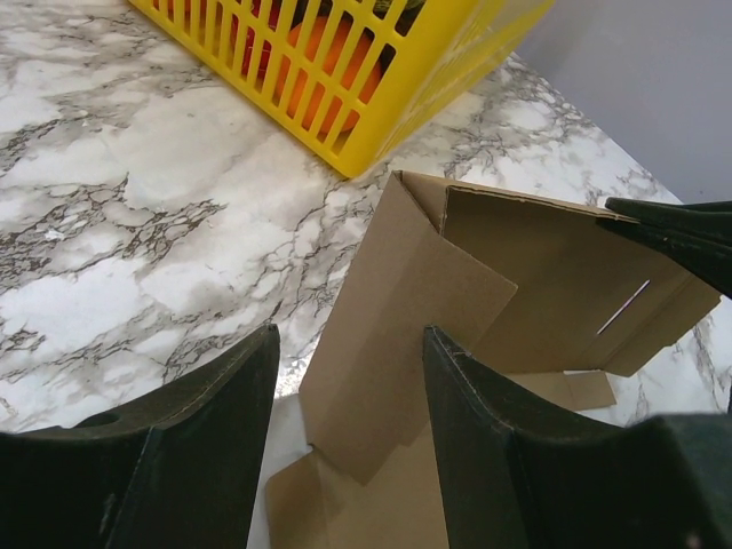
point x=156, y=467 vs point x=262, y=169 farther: Point x=262, y=169
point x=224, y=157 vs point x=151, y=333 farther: Point x=224, y=157
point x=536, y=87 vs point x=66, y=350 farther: Point x=536, y=87
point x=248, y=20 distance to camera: 0.28 metres
